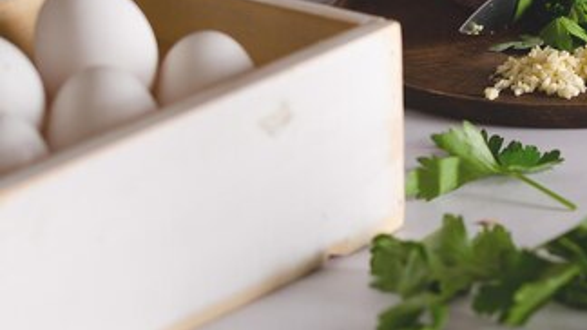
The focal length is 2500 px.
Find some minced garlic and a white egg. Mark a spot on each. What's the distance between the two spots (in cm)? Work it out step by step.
Minced garlic: at (580, 69), depth ≈ 109.5 cm
White egg: at (93, 33), depth ≈ 92.6 cm
Offset in the image plane ≈ 18.3 cm
Depth offset = 109.5 - 92.6 = 16.9 cm
Straight-line distance = sqrt(offset in the image plane^2 + depth offset^2) = sqrt(18.3^2 + 16.9^2) = 24.9 cm
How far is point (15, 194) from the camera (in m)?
0.814
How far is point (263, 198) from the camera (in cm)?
89.9
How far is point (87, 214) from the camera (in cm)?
83.6
